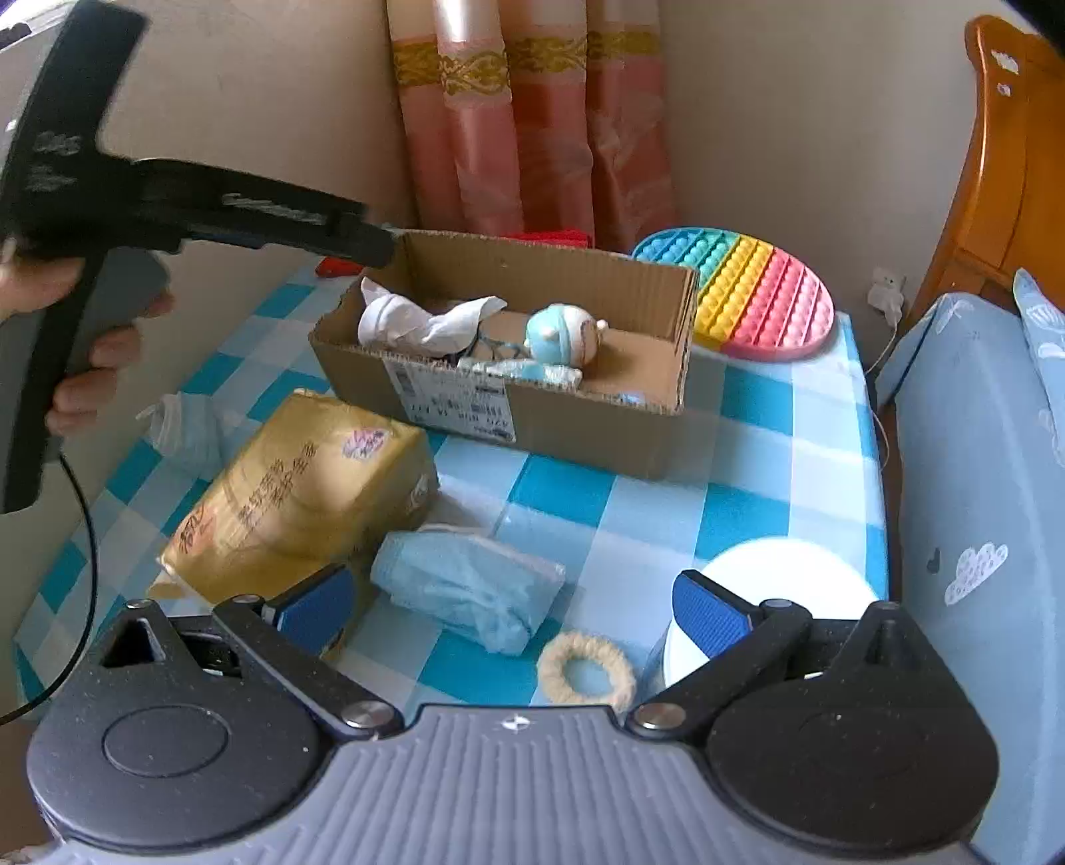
Find the true width of the round pale blue plush toy. (Unit: m)

0.047

I need to know which of the rainbow pop-it disc and the round pale blue plush toy is farther from the camera.

rainbow pop-it disc

the cream scrunchie or the cardboard box at (593, 424) nearer to camera

cream scrunchie

